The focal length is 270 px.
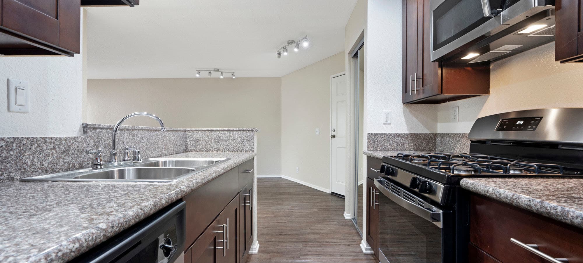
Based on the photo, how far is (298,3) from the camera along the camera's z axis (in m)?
2.71

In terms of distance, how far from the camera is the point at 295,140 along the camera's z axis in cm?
555

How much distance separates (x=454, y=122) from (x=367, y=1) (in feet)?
3.83

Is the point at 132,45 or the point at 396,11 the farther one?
the point at 132,45

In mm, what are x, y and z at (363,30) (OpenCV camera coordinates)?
(649, -907, 2430)

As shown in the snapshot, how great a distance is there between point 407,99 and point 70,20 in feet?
6.63

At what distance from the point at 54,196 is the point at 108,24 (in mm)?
3218

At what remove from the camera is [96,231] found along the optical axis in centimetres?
44

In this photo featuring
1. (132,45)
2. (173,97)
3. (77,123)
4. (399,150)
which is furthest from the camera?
(173,97)

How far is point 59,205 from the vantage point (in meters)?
0.58

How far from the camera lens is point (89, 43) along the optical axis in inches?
146

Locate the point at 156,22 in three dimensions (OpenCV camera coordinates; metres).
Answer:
(-1.56, -1.25, 3.11)

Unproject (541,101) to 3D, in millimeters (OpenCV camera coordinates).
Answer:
(1225, -146, 1321)

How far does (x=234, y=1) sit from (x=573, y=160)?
2.72 metres

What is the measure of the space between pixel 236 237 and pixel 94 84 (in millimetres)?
6408

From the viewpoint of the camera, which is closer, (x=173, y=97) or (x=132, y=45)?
(x=132, y=45)

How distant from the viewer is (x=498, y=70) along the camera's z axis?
164 cm

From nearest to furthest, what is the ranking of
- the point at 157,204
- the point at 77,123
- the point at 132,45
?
1. the point at 157,204
2. the point at 77,123
3. the point at 132,45

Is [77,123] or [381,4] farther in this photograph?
[381,4]

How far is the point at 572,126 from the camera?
1089 mm

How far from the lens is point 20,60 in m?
0.93

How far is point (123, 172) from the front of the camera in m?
1.32

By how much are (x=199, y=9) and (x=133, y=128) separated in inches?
68.1
